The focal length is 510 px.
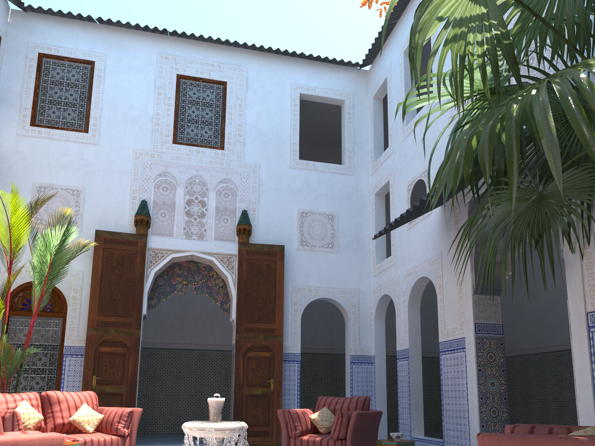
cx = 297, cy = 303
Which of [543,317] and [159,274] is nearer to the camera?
[159,274]

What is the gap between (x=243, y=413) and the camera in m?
5.93

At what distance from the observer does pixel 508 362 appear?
8.99 m

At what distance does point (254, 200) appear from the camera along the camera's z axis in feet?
21.3

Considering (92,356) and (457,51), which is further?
(92,356)

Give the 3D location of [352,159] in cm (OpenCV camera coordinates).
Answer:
(75, -197, 695)

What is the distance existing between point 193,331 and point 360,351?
3082 mm

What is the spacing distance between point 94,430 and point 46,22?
5043 millimetres

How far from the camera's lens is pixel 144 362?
8025 millimetres

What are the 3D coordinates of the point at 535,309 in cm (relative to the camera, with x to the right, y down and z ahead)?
(392, 11, 838)

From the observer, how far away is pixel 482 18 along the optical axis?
7.88 ft

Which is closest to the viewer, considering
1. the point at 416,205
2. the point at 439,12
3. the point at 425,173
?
the point at 439,12

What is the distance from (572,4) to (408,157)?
10.8 feet

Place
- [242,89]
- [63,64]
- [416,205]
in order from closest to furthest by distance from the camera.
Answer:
[416,205], [242,89], [63,64]

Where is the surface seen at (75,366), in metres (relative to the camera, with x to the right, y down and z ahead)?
(-2.46, 0.70, 5.65)

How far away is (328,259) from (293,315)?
2.90 feet

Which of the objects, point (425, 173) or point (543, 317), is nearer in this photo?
point (425, 173)

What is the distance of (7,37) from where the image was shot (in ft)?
20.1

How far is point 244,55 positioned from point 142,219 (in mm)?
2724

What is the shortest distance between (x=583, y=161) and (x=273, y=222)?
3978 mm

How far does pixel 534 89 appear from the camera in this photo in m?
1.84

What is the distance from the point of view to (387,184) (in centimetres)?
646

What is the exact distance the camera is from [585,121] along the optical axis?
1.60 metres
